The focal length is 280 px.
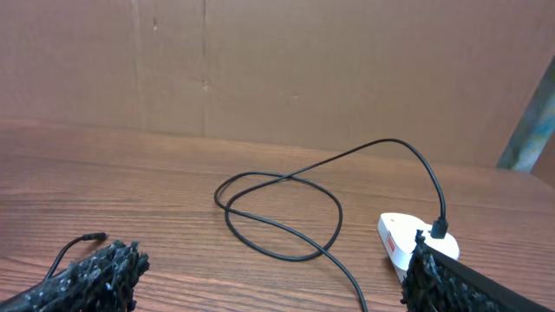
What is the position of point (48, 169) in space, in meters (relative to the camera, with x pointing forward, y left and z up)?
(0.463, 0.375, -0.025)

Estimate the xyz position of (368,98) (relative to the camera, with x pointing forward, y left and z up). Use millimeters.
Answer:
(580, -192, 116)

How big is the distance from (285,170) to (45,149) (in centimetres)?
45.3

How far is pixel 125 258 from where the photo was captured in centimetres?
8.7

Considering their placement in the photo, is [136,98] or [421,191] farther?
[136,98]

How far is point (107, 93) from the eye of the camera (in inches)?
24.10

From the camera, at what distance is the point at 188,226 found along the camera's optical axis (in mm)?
367

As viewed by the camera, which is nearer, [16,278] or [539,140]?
[16,278]

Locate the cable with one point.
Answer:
(286,217)

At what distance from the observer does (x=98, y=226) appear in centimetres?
35.2

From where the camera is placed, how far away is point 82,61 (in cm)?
58.8

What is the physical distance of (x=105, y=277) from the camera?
0.077 meters

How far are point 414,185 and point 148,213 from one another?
17.65 inches

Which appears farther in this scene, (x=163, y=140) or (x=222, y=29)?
(x=163, y=140)

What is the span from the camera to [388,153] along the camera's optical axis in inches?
24.56

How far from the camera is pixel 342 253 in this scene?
13.61 inches

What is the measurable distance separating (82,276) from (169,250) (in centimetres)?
28.2

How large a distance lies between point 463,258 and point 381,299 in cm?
14.4
